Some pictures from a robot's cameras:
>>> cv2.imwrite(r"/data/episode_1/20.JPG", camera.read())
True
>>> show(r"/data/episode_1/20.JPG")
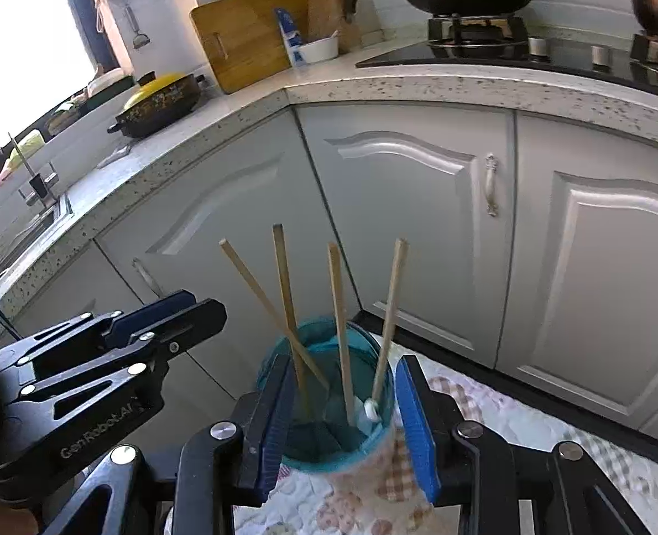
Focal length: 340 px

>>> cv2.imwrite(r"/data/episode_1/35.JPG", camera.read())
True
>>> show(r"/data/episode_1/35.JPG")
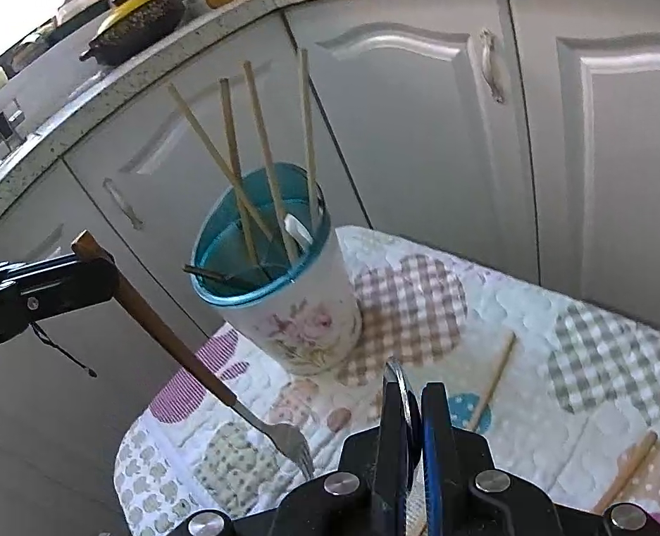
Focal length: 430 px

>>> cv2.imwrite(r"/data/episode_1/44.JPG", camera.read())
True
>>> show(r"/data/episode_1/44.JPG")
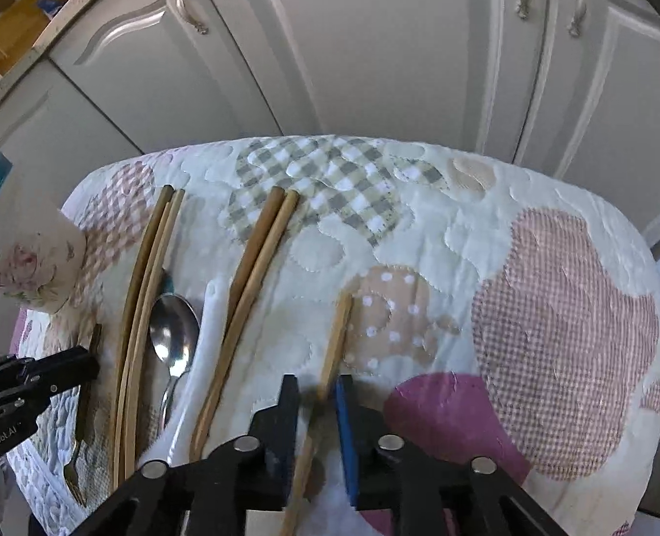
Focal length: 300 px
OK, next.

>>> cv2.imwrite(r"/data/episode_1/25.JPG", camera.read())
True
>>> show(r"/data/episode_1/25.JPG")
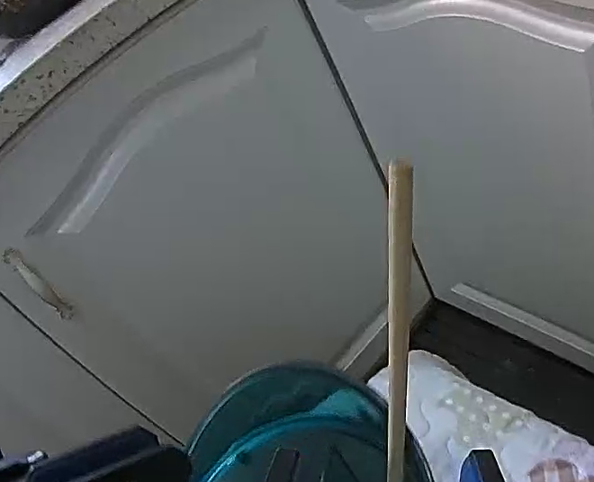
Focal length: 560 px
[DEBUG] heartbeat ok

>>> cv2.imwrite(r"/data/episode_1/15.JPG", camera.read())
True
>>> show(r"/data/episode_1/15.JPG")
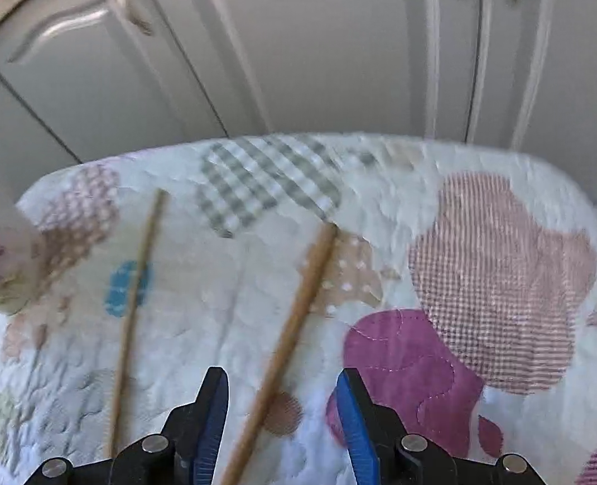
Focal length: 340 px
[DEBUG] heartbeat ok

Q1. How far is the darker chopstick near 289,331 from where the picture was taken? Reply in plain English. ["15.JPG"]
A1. I'd say 17.2 centimetres.

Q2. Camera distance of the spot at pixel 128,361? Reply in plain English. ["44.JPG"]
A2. About 14.3 centimetres from the camera.

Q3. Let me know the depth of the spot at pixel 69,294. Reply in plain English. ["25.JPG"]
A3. It's 55.8 centimetres away.

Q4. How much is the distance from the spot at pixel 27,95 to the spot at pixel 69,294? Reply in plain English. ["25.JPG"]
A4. Roughly 21.5 centimetres in a straight line.

